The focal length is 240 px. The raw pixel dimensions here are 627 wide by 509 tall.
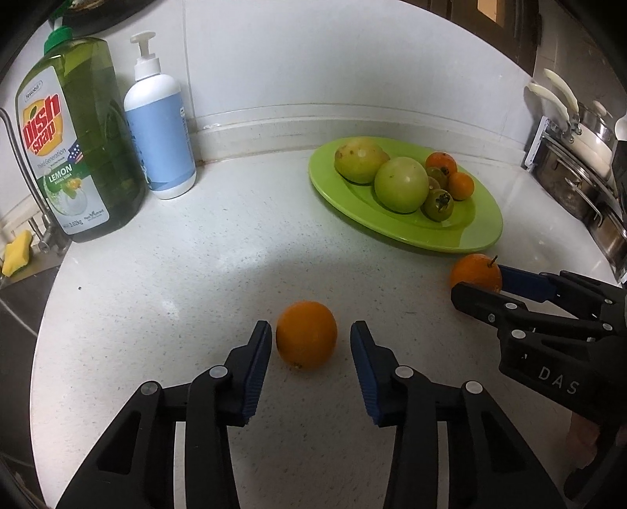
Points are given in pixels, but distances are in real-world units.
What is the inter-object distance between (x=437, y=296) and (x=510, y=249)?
5.43 inches

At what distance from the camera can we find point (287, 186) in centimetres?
23.8

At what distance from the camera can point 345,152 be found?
20.7 cm

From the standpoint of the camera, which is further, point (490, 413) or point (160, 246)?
point (160, 246)

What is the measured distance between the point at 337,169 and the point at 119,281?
226 millimetres

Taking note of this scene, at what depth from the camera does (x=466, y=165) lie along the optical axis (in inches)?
12.76

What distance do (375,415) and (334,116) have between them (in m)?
0.334

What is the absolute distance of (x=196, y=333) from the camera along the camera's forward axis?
0.133 metres

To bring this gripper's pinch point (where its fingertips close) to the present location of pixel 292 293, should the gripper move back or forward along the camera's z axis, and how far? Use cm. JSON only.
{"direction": "forward", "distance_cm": 2.5}

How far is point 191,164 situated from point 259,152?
3.95 inches

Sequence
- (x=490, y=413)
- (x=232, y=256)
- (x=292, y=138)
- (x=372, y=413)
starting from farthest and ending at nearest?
(x=292, y=138) → (x=232, y=256) → (x=372, y=413) → (x=490, y=413)

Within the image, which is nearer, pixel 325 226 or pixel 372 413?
pixel 372 413

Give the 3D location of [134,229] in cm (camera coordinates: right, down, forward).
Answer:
(-17.8, -3.7, 19.4)

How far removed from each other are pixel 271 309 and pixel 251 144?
0.233m

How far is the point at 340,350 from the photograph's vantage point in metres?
0.132

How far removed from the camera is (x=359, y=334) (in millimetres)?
103

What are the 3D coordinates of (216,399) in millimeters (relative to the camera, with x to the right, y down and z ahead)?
(-30, 43, 65)

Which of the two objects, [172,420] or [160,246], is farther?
[160,246]

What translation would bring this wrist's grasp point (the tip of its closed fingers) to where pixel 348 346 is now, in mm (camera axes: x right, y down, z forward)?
(22, 12, 3)

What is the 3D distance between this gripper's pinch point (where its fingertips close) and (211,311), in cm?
6.6

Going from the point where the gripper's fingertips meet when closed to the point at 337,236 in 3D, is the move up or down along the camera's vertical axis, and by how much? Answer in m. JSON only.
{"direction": "up", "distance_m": 0.058}

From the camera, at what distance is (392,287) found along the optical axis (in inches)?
6.36

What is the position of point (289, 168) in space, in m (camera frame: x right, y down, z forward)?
(-0.025, -0.113, 0.264)

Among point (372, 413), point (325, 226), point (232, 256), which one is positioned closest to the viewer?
point (372, 413)

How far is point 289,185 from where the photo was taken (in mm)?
239

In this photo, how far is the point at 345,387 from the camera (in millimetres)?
117

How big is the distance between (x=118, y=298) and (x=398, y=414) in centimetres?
19.8
